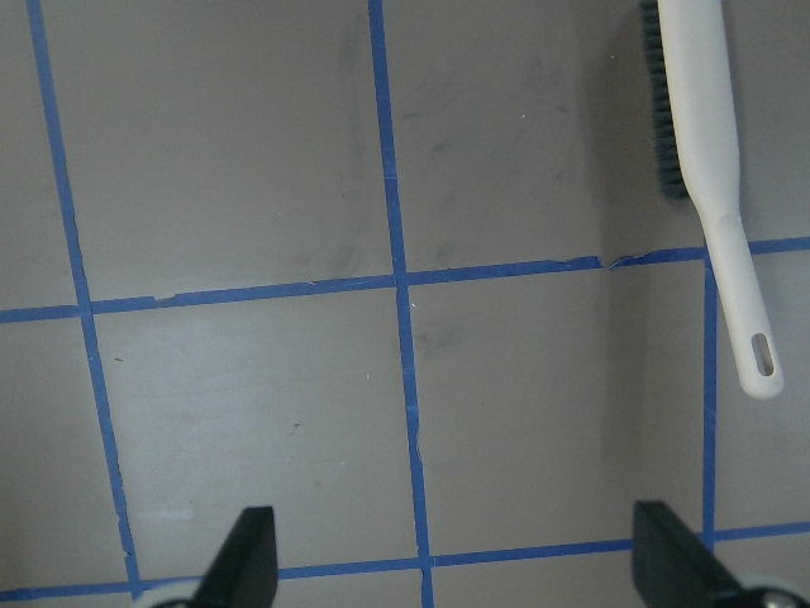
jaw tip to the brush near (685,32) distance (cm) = 35.4
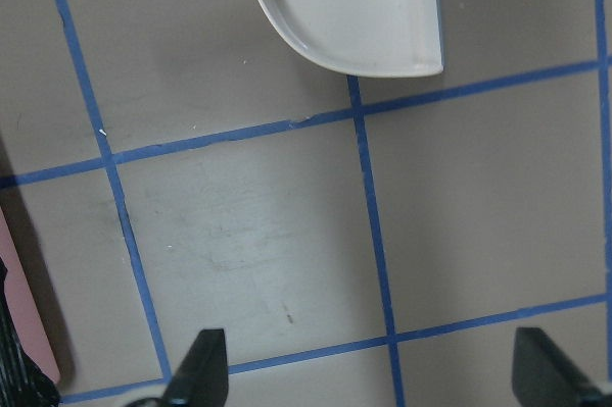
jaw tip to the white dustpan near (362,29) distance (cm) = 34.8
